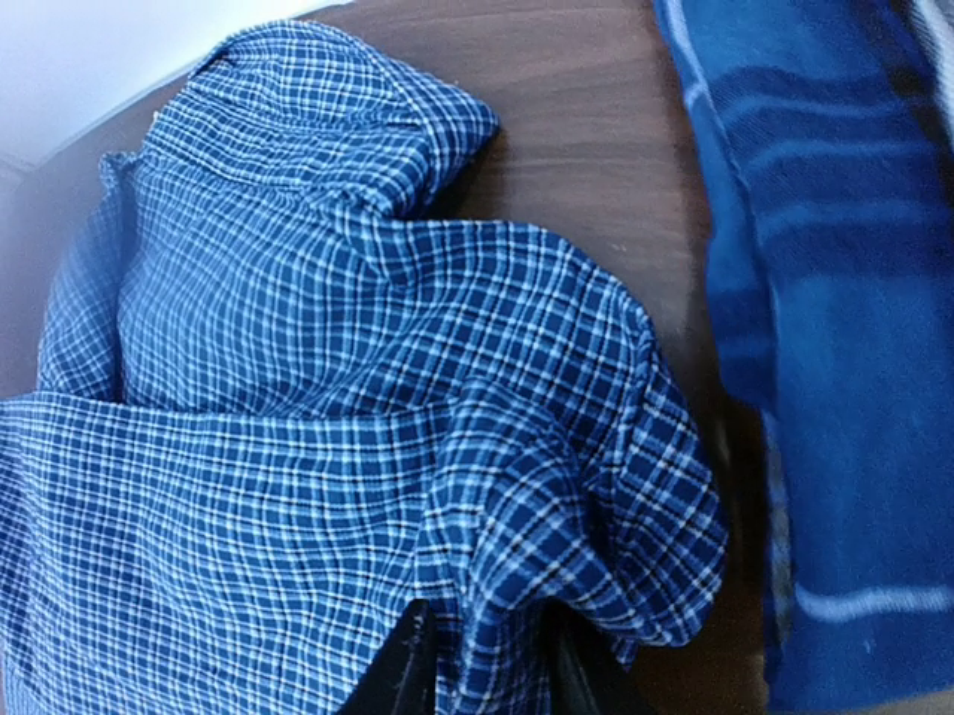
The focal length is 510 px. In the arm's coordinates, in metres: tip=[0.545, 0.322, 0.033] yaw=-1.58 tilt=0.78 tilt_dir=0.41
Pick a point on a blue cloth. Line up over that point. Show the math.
Blue cloth: at (316, 410)
Where the gripper would land: (492, 625)
Error right in the picture ≈ -0.047 m
Error up in the picture ≈ 0.049 m
Picture right, in the arm's axes = (cos(yaw), sin(yaw)) = (cos(-1.58), sin(-1.58)) = (-0.009, -1.000)
Picture up, in the arm's axes = (-sin(yaw), cos(yaw)) = (1.000, -0.009)
Move = error right · picture right + error up · picture up = -0.047 · (-0.009, -1.000) + 0.049 · (1.000, -0.009) = (0.049, 0.047) m
Goal = tip + move = (0.545, 0.322) + (0.049, 0.047) = (0.594, 0.369) m
Distance to move = √(0.049² + 0.047²) = 0.068 m
Lined up before moving (within 0.02 m)? 0.068 ≥ 0.02, so no
